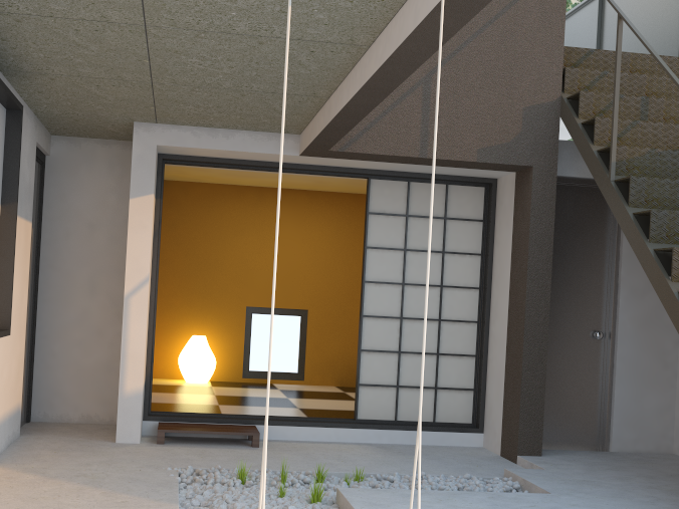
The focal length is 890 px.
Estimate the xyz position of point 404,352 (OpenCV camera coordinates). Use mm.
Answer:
(490, 749, 6746)

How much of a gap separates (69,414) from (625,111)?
4.54 metres

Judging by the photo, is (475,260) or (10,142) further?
(475,260)

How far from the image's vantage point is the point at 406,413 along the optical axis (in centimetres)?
674

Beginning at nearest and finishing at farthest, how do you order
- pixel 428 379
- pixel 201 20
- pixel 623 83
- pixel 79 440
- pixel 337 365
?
pixel 201 20
pixel 79 440
pixel 623 83
pixel 428 379
pixel 337 365

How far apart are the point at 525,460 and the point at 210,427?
85.6 inches

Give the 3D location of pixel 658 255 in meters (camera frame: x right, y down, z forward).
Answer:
(1.74, 0.01, 4.97)

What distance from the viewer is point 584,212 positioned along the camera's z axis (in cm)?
668

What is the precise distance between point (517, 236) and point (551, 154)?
2.01 ft

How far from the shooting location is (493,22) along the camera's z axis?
20.2ft

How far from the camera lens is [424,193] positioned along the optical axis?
6841mm

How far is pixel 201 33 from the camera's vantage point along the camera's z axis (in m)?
3.90

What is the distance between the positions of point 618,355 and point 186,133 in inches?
138

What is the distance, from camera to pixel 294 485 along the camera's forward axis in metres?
4.93

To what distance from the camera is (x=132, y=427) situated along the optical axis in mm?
5913

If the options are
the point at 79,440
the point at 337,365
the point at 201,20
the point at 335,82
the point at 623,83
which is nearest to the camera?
the point at 201,20

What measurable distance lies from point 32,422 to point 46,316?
0.80 meters

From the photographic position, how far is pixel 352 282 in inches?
372

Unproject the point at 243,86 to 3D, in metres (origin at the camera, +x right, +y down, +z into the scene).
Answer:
(-0.52, -0.91, 4.85)

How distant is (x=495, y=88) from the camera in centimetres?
615

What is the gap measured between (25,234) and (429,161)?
2.76 meters

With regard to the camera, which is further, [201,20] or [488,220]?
[488,220]
